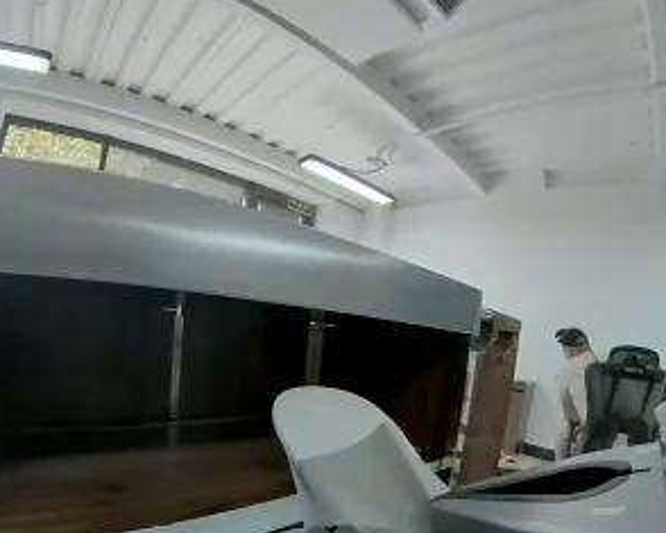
depth of the spot at pixel column 220, row 438
Answer in millimetres. Answer: 529 mm
What depth does the camera see the spot at pixel column 558, row 314 at? Answer in millimetres. Answer: 2942 mm
Seen from the camera, which is farther off, the spot at pixel column 519, row 243 or the spot at pixel column 202, row 252? Answer: the spot at pixel column 519, row 243
The spot at pixel column 132, row 218 is less than 90 mm from camera, true? True or false? Answer: false
How much larger is the depth of the spot at pixel column 214, row 159 than that of the spot at pixel column 481, row 345? Answer in millimetres. Answer: 2918 mm
How much distance lies between the spot at pixel column 132, row 218 and the spot at pixel column 558, row 314, point to point? Answer in millimetres. Answer: 3572 mm
